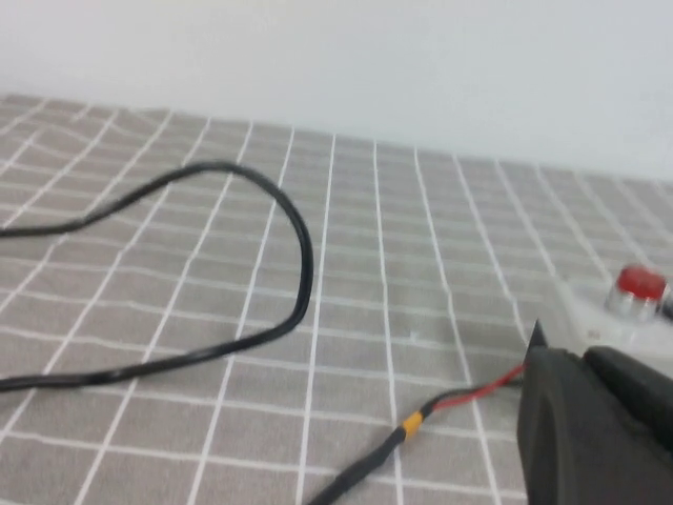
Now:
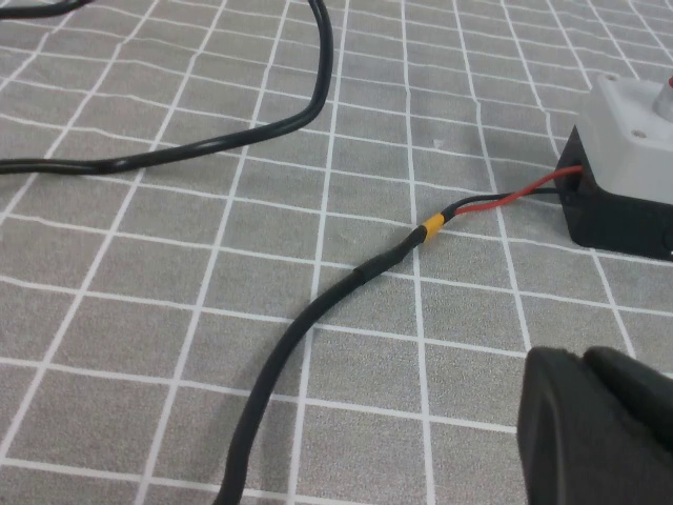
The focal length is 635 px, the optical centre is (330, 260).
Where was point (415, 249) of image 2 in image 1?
[396, 450]
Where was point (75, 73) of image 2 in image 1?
[78, 282]
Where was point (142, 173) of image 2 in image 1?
[136, 381]
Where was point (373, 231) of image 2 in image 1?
[355, 432]
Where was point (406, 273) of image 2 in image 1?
[388, 475]
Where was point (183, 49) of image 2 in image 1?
[179, 254]
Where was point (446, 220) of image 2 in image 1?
[424, 417]
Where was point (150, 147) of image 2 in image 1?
[145, 355]
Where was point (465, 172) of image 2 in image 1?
[441, 363]
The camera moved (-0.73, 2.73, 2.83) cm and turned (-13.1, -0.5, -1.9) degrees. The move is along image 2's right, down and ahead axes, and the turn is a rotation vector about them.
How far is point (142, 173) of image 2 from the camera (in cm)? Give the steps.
Same point in image 1: (136, 381)
Lens distortion: small
Corrected for the turn = (136, 381) rotated by (13.1, 0.5, 1.9) degrees = (144, 228)
Parallax in y = 228 - 173 = 55 px
Pixels from centre = 228 - 260 = -32 px
Depth = (focal length × move down - pixels from centre × move ahead) / parallax = (635 × 2.73 - (-32) × 2.83) / 55 = (1733.55 - (-90.56)) / 55 = 1824.11 / 55 = 33.2 cm
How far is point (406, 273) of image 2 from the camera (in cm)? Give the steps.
Same point in image 1: (388, 475)
Lens distortion: small
Corrected for the turn = (388, 475) rotated by (13.1, 0.5, 1.9) degrees = (386, 324)
Parallax in y = 324 - 273 = 51 px
Pixels from centre = 324 - 260 = 64 px
Depth = (focal length × move down - pixels from centre × move ahead) / parallax = (635 × 2.73 - 64 × 2.83) / 51 = (1733.55 - 181.12) / 51 = 1552.43 / 51 = 30.4 cm
